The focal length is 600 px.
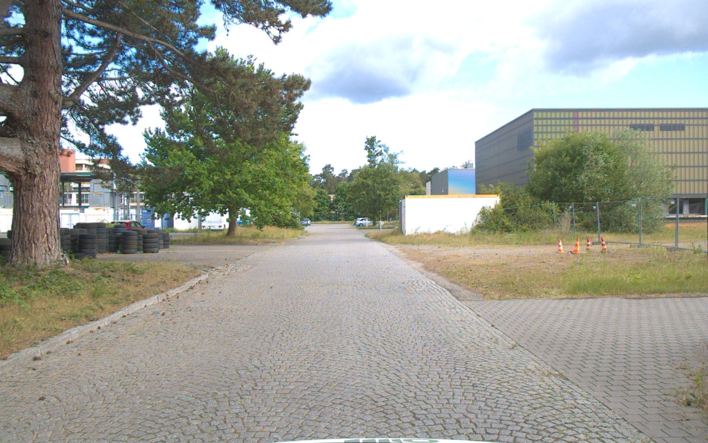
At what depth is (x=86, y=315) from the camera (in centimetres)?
892

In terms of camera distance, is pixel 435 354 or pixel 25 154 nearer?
pixel 435 354

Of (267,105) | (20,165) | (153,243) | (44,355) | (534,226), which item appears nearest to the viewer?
(44,355)

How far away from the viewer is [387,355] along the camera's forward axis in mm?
6640

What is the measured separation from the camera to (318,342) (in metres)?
7.44

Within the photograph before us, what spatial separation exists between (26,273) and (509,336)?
32.3ft

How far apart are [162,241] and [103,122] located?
15022 mm

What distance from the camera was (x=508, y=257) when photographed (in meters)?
21.6

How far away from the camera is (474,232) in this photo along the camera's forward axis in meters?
36.9

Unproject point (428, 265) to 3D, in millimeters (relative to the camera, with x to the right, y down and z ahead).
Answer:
(2191, 1441, 19040)

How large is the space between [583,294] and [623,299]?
87cm

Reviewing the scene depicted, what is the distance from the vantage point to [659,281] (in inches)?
458

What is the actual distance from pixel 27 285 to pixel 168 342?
5.22m

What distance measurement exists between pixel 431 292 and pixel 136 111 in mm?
13423

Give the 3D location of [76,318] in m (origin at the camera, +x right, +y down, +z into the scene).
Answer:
(-4.22, 1.42, 8.85)

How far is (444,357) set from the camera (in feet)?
21.4

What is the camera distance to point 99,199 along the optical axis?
2824 inches

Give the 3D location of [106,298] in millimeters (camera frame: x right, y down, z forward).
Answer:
(-4452, 1348, 10457)

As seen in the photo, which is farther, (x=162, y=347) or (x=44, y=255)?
(x=44, y=255)

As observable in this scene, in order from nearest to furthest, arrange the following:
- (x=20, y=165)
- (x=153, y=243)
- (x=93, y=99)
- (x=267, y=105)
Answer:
1. (x=20, y=165)
2. (x=267, y=105)
3. (x=93, y=99)
4. (x=153, y=243)

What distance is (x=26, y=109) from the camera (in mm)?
12707

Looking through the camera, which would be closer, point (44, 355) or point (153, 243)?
point (44, 355)

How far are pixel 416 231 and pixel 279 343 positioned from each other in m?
31.4
